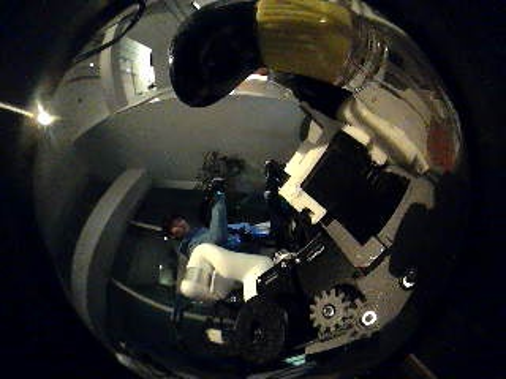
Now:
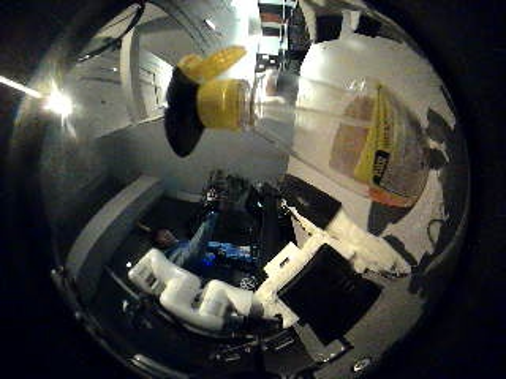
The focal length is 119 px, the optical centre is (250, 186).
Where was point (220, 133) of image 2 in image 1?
[213, 112]
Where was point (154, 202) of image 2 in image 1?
[143, 197]
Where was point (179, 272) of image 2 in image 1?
[253, 258]
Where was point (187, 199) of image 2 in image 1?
[178, 187]
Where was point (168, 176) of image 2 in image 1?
[155, 165]
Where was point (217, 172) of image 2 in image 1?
[211, 154]
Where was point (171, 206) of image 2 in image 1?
[162, 197]
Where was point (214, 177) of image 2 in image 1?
[208, 160]
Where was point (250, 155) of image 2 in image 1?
[246, 133]
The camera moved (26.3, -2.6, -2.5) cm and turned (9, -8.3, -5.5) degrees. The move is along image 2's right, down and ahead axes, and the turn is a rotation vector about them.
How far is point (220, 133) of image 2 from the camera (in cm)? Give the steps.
Match in image 1: (213, 112)
Lens distortion: too large to triangulate
Estimated depth ≈ 174.5 cm
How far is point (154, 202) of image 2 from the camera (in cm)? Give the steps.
Match in image 1: (143, 197)
Lens distortion: too large to triangulate
Estimated depth ≈ 249.5 cm
